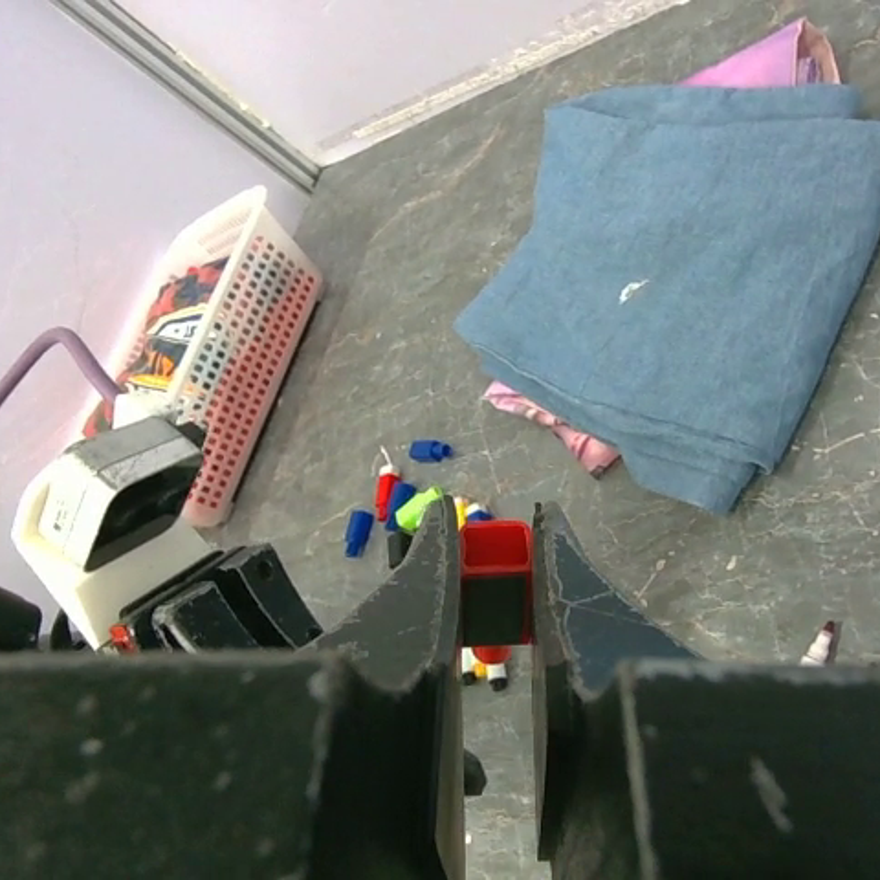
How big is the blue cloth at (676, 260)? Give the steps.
Physical span ≈ 20.6 cm
Edge pixels: (600, 437), (750, 90)
Span in the image = sqrt((750 - 600)^2 + (437 - 90)^2) = 378 px
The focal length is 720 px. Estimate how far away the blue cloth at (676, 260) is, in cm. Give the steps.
Depth = focal length * physical span / span in the image = 720 * 20.6 / 378 = 39.2 cm
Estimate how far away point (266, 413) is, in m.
0.69
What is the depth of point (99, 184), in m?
0.78
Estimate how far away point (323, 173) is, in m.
0.88
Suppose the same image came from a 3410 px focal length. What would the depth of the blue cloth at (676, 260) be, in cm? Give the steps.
Depth = focal length * physical span / span in the image = 3410 * 20.6 / 378 = 185.8 cm
